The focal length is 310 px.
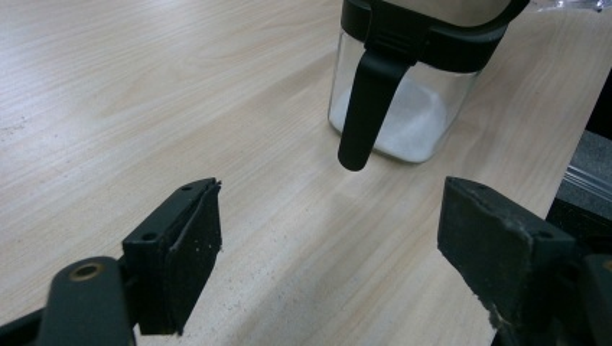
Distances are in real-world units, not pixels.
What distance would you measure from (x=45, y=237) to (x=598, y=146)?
1.655m

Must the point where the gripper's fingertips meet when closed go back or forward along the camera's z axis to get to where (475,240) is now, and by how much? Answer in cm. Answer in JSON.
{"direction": "back", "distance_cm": 3.2}

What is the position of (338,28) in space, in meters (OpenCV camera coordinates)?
(0.031, -0.139, 0.298)

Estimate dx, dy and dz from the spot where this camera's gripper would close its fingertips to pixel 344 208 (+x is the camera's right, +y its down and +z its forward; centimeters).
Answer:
(1.1, 1.2, 5.7)

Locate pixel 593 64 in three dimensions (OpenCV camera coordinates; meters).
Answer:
(0.271, -0.103, 0.294)

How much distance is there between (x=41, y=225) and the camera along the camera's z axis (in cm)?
15.0

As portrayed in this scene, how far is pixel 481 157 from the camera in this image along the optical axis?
0.202m

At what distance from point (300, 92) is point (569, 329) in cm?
20.0

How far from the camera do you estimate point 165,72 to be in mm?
234

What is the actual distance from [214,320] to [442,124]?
147 millimetres

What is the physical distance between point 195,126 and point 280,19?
6.36 inches

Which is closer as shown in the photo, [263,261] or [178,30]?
[263,261]

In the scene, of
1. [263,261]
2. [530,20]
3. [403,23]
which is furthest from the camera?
[530,20]

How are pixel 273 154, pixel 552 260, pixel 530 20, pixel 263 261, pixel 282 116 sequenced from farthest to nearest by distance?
pixel 530 20, pixel 282 116, pixel 273 154, pixel 263 261, pixel 552 260

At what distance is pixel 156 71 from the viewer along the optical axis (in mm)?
234

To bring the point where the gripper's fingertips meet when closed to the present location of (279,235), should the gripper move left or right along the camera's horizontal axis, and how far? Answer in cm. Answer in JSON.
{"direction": "left", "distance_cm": 2.3}

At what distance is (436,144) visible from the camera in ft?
0.601

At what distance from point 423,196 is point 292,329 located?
102 mm

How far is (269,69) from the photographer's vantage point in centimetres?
24.6

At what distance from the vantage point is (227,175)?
0.178 meters

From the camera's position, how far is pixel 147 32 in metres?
0.268

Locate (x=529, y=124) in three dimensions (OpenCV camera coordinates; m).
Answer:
(0.163, -0.036, 0.228)

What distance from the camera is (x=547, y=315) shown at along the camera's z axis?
2.60 inches

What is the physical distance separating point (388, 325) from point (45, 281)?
0.489 ft

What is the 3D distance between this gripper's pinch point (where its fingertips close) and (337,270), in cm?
5.2

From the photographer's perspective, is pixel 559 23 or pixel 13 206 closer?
pixel 13 206
